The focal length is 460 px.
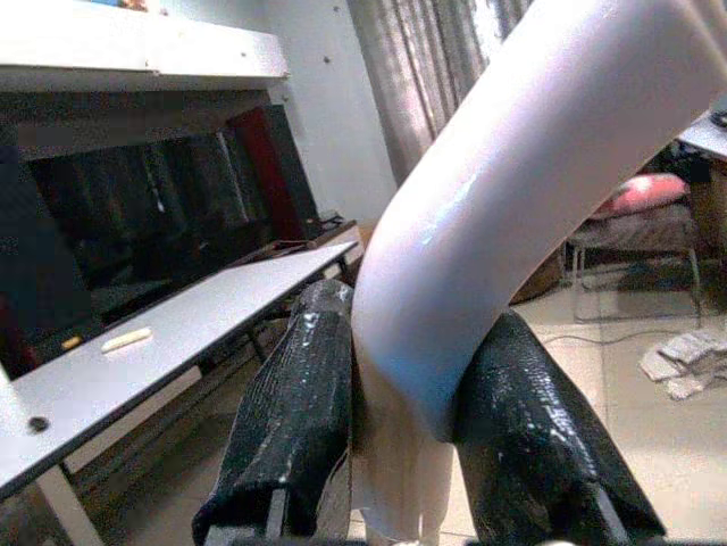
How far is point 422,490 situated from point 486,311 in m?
0.04

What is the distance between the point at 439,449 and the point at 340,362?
2.9cm

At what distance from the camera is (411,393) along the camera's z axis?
7.0 cm

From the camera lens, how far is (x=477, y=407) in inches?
2.55

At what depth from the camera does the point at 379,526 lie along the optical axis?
9.1cm

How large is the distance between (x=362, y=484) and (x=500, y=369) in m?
0.04

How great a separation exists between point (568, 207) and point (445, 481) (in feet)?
0.19

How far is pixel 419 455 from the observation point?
0.08m

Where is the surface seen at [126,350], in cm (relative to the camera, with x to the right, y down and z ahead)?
(-56.2, 19.8, 108.7)

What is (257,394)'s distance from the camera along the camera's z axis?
0.202ft

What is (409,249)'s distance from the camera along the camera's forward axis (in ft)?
0.21

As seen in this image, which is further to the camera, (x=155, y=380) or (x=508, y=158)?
(x=155, y=380)

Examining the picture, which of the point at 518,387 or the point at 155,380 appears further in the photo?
the point at 155,380

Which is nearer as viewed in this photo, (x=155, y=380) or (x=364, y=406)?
(x=364, y=406)

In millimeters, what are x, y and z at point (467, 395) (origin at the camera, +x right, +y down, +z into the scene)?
(16, 19, 69)

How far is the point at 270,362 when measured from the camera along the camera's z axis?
0.219 ft

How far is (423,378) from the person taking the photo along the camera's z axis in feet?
0.22

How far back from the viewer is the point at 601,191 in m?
0.06

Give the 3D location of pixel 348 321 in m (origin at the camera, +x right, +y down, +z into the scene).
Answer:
(-0.003, 0.009, 0.074)

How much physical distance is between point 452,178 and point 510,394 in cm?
2.9
